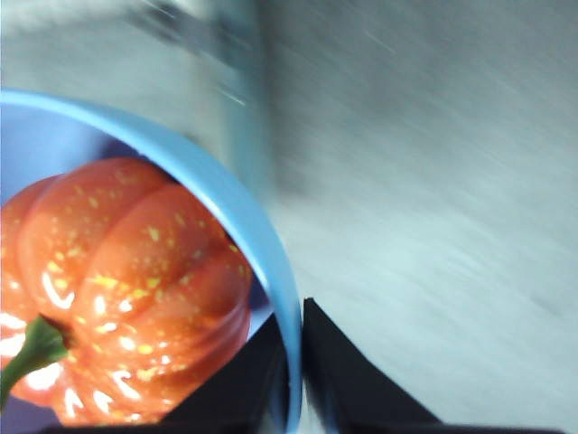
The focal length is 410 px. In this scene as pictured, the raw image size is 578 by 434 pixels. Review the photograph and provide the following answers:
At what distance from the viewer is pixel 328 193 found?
234 mm

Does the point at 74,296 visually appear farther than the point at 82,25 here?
No

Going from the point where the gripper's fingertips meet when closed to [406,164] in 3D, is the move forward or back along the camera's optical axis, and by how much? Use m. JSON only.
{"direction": "forward", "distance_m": 0.087}

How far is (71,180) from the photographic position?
110 mm

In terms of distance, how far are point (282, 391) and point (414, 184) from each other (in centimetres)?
14.6

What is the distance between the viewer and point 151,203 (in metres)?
0.110

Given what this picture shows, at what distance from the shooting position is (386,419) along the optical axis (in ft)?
0.218

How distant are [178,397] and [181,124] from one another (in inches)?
7.56

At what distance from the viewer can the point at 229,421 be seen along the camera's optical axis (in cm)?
6.7

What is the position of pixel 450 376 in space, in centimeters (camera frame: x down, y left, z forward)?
(9.2, -8.8, 23.4)

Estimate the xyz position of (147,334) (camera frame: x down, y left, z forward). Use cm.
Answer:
(2.9, 3.7, 10.1)

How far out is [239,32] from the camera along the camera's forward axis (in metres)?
0.226

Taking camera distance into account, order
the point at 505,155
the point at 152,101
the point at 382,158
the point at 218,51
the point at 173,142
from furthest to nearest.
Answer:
1. the point at 152,101
2. the point at 218,51
3. the point at 382,158
4. the point at 505,155
5. the point at 173,142

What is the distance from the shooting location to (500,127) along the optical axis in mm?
188

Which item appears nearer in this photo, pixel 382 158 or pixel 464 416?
pixel 382 158

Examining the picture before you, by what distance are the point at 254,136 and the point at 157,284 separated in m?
0.155

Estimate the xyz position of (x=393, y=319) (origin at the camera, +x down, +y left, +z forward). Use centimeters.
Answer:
(6.1, -5.7, 23.9)

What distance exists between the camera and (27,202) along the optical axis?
0.112 meters

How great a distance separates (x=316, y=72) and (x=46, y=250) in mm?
159

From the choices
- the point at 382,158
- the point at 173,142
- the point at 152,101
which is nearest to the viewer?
the point at 173,142

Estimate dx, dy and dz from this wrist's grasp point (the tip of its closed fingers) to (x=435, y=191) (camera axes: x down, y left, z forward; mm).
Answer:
(-42, -70, 85)

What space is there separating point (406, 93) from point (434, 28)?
0.030 metres

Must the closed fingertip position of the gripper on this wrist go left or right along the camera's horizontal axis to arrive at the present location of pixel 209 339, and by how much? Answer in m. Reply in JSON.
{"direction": "left", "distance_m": 0.024}

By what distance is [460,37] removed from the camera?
18.4cm

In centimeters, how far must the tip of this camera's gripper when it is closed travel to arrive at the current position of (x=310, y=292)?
13.6

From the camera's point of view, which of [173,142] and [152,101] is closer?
[173,142]
